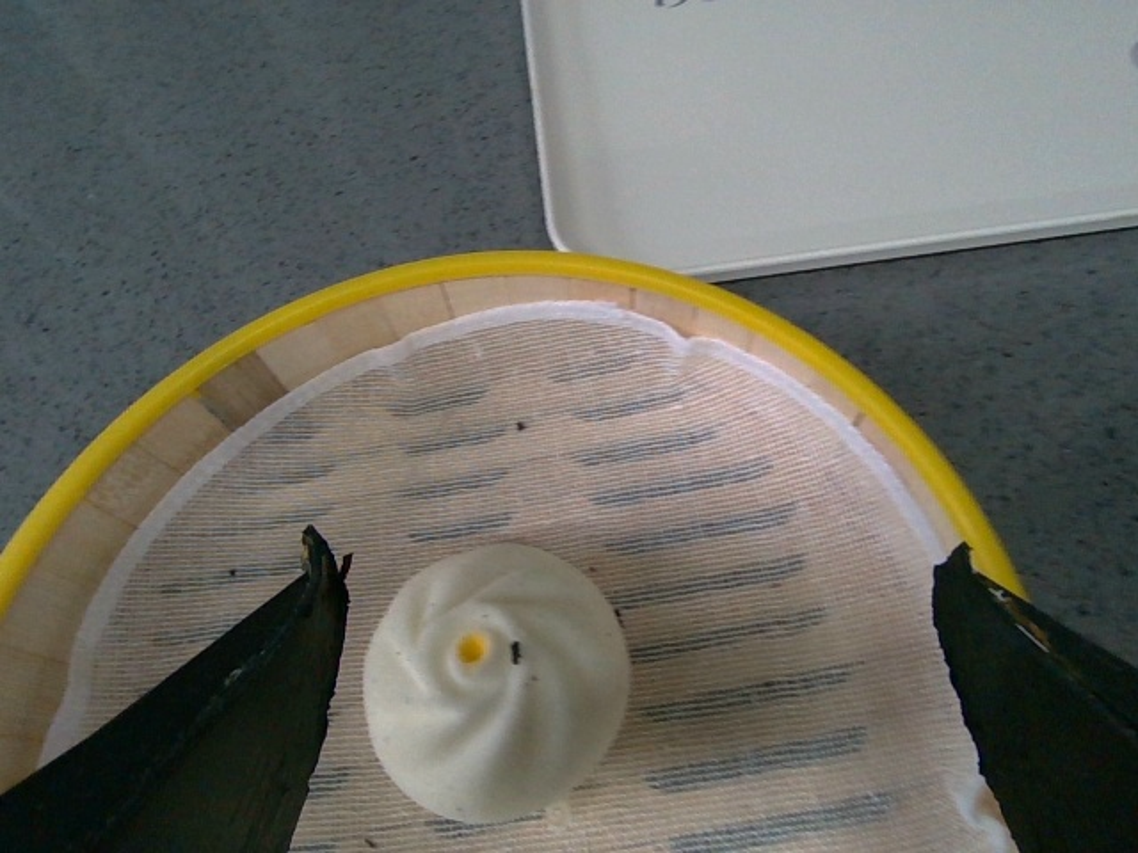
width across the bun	54 mm.
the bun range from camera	133 mm.
